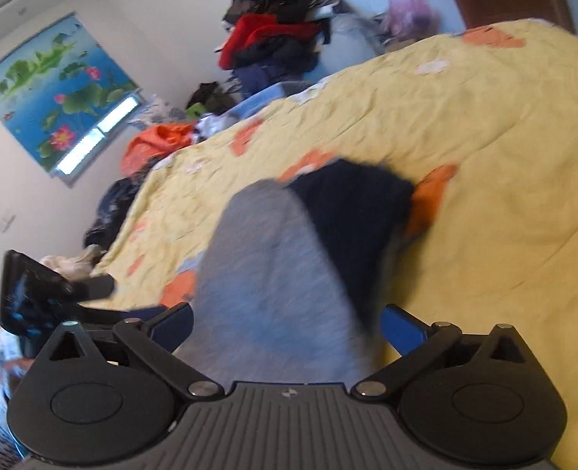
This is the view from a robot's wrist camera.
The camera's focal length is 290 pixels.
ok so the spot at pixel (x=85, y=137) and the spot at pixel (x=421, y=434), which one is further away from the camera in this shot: The spot at pixel (x=85, y=137)
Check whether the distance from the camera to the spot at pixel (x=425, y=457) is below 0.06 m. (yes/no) Yes
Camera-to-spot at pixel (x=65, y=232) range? 1.767 m
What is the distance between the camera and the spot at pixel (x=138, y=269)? 0.550 m
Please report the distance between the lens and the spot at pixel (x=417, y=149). 0.280 m
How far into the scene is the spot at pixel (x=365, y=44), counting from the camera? 1.403 m
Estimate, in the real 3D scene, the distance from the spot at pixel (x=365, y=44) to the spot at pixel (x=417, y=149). 1.569 m
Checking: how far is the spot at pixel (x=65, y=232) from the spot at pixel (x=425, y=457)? 2.493 m
